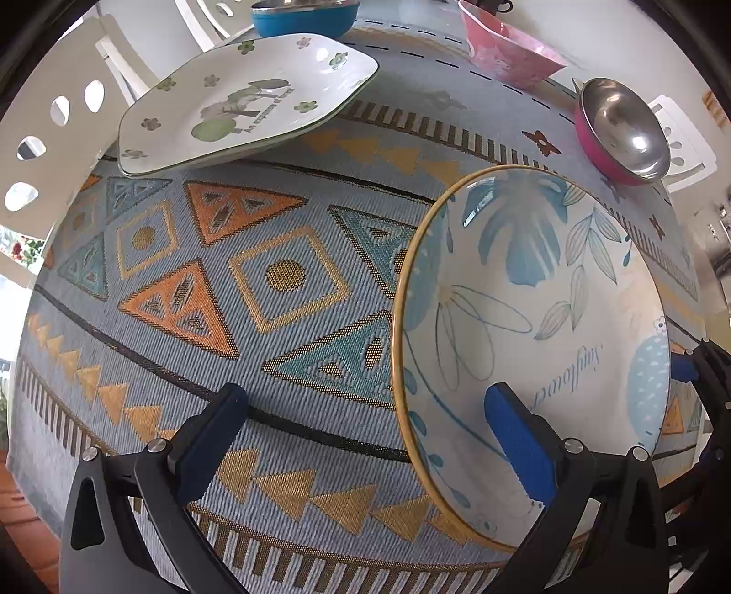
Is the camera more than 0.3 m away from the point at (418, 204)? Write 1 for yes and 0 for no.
0
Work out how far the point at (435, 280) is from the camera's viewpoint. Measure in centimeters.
Approximately 11.1 cm
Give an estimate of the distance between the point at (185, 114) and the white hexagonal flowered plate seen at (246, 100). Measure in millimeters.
Approximately 54 mm
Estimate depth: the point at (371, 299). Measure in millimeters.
Approximately 126 mm
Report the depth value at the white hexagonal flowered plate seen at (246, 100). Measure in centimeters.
Approximately 15.7 cm
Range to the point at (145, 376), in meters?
Approximately 0.105 m
